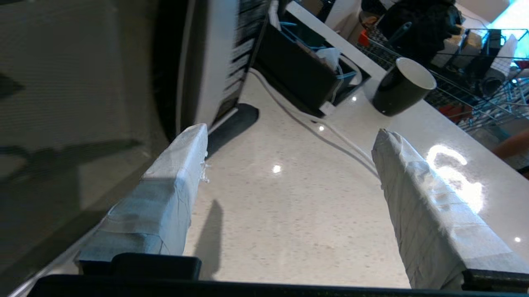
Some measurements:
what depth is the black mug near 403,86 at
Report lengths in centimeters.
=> 52.7 centimeters
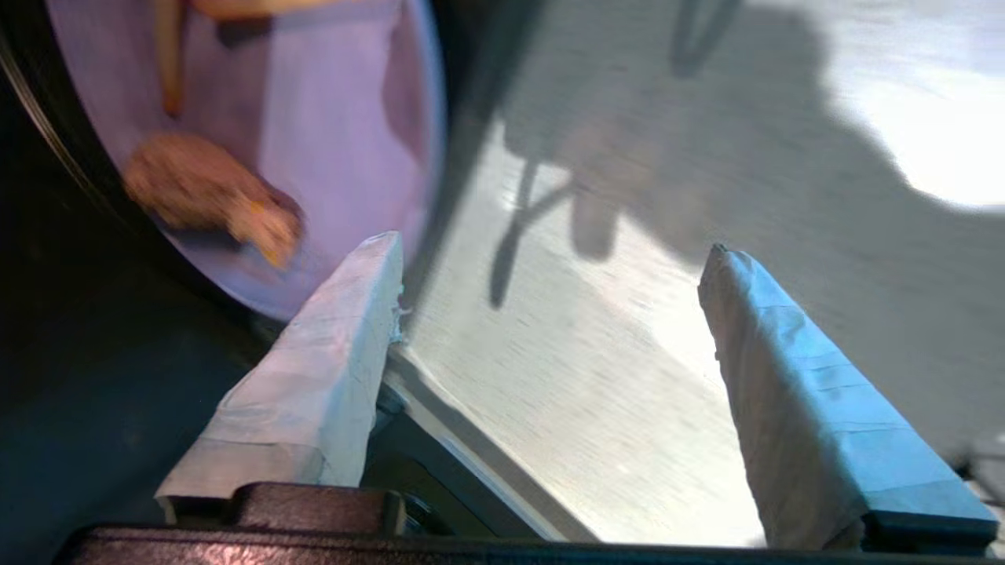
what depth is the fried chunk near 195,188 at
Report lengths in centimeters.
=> 22.0 centimeters
